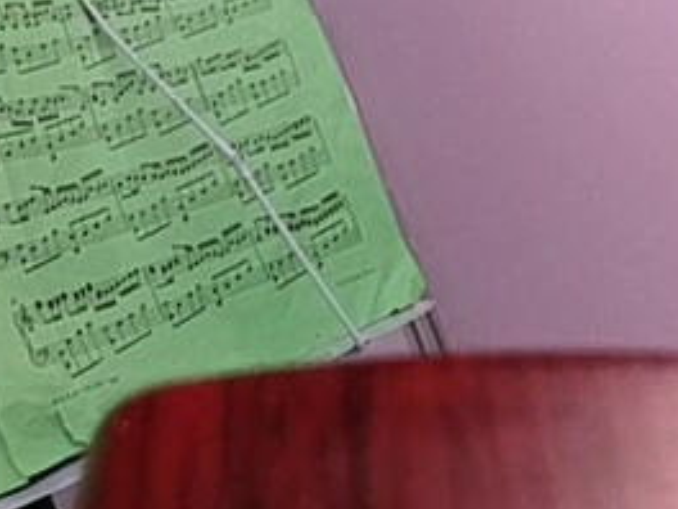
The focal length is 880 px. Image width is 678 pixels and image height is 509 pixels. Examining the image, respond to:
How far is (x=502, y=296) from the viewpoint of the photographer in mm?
865

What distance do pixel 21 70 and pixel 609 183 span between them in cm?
54.5

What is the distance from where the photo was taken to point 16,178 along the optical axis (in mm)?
325

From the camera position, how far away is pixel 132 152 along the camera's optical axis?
1.177 feet

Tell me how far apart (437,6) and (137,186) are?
0.540 m

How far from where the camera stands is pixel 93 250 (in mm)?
338

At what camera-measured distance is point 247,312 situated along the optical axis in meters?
0.369

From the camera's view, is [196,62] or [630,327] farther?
[630,327]

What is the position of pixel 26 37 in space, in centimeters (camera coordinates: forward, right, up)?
(34.2, -13.1, 8.8)

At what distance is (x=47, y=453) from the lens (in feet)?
0.985

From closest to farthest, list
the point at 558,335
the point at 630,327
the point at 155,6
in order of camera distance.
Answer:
the point at 155,6 → the point at 630,327 → the point at 558,335

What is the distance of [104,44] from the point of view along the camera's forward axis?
0.363m

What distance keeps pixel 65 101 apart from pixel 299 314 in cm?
13.4

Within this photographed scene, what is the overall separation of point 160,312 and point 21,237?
0.207 feet

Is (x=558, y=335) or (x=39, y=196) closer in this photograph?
(x=39, y=196)

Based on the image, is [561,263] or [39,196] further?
[561,263]

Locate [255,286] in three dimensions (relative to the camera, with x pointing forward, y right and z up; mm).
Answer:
(374, -36, -14)

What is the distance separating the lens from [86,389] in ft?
1.040

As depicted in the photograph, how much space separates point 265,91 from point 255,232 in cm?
6.7

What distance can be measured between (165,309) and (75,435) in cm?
6.6

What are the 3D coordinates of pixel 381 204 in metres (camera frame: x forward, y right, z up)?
(0.413, 0.020, 0.024)

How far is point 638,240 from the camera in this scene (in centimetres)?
73.5

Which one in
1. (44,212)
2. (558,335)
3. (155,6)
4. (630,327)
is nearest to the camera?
(44,212)
